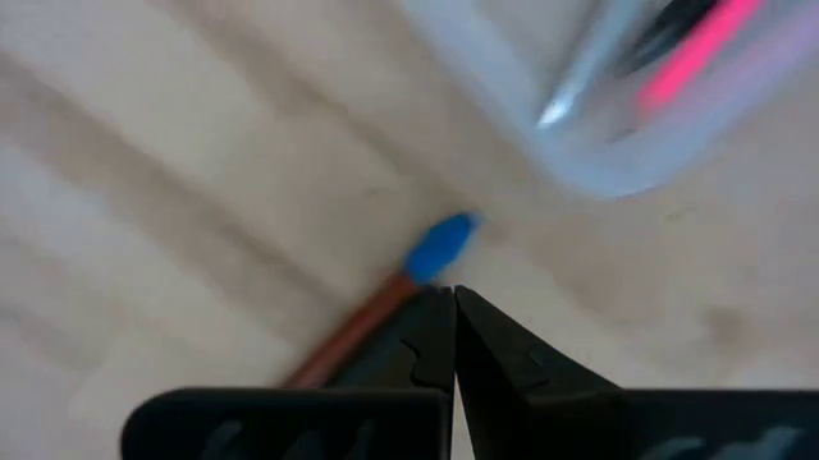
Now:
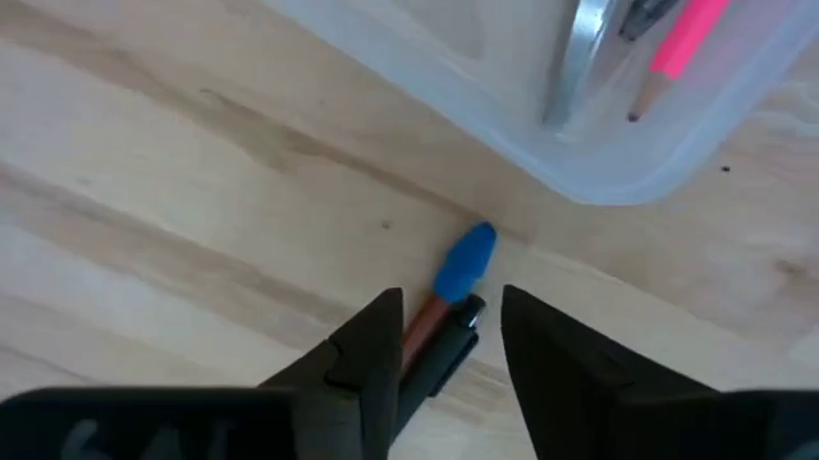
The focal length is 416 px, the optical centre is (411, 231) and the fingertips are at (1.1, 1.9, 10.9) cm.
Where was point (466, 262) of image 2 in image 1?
[440, 248]
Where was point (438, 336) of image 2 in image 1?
[395, 318]
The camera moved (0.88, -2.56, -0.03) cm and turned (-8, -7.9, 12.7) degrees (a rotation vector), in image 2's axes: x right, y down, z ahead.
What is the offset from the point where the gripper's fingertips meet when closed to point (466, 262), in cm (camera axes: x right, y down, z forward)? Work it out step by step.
Same point in image 1: (440, 248)
Lens distortion: small
Corrected for the turn = (440, 248) rotated by (8, 7.9, -12.7) degrees = (495, 176)
Disparity in y = 176 - 262 = -86 px
Pixels from centre = 176 - 231 = -55 px
Depth = (focal length × move down - pixels from centre × move ahead) / disparity = (416 × (-2.56) - (-55) × (-0.03)) / (-86) = (-1064.96 - 1.65) / (-86) = -1066.61 / (-86) = 12.4 cm
Right of the camera = (x - centre x) × depth / focal length = (466 - 411) × 12.4 / 416 = 1.6 cm
Down from the camera = (y - centre y) × depth / focal length = (262 - 231) × 12.4 / 416 = 0.9 cm
Offset = (right, down, depth) - fingertips = (1.6, 0.9, 12.4) - (1.1, 1.9, 10.9) = (0.5, -1.0, 1.5) cm
Between the fingers? no
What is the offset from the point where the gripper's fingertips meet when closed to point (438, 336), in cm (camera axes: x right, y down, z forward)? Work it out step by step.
Same point in image 1: (395, 318)
Lens distortion: small
Corrected for the turn = (395, 318) rotated by (8, 7.9, -12.7) degrees = (465, 255)
Disparity in y = 255 - 336 = -81 px
Pixels from centre = 255 - 231 = 24 px
Depth = (focal length × move down - pixels from centre × move ahead) / disparity = (416 × (-2.56) - 24 × (-0.03)) / (-81) = (-1064.96 - (-0.72)) / (-81) = -1064.24 / (-81) = 13.1 cm
Right of the camera = (x - centre x) × depth / focal length = (438 - 411) × 13.1 / 416 = 0.9 cm
Down from the camera = (y - centre y) × depth / focal length = (336 - 231) × 13.1 / 416 = 3.3 cm
Offset = (right, down, depth) - fingertips = (0.9, 3.3, 13.1) - (1.1, 1.9, 10.9) = (-0.2, 1.4, 2.2) cm
Between the fingers? no
